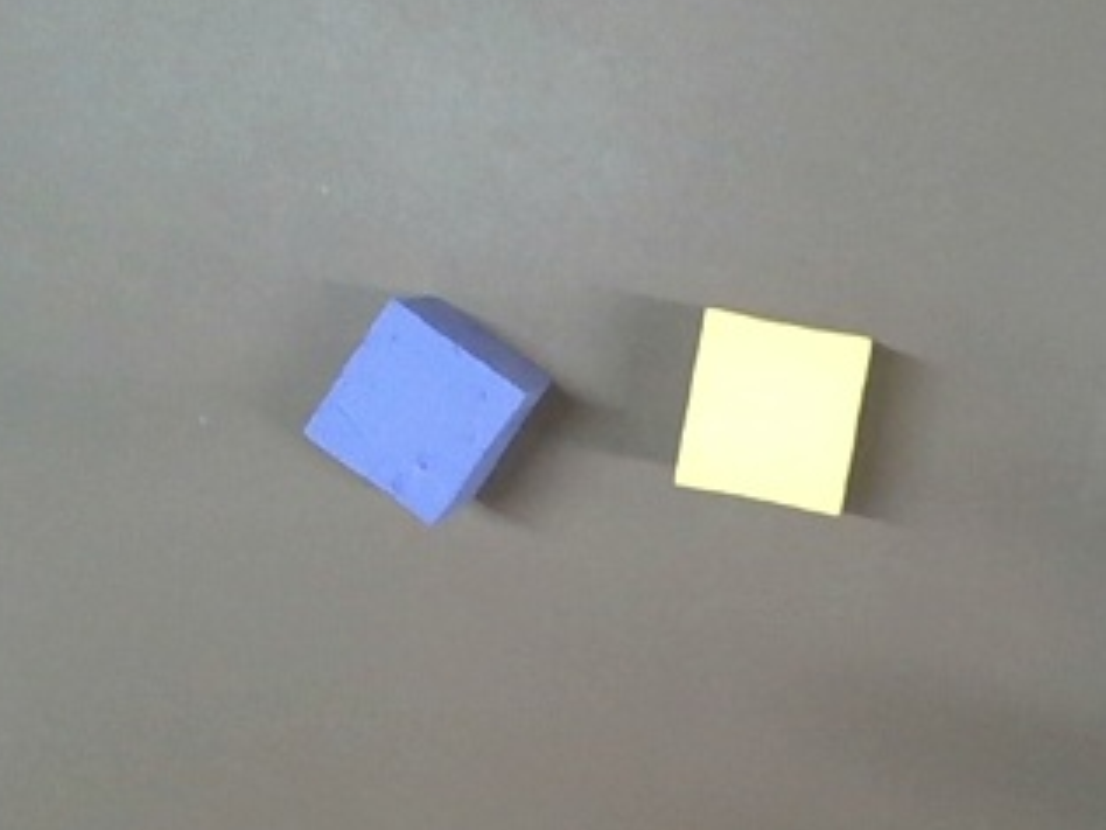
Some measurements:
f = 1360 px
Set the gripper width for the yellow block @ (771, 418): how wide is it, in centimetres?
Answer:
Approx. 5.8 cm.
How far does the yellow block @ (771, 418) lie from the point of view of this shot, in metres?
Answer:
Approx. 0.480 m.
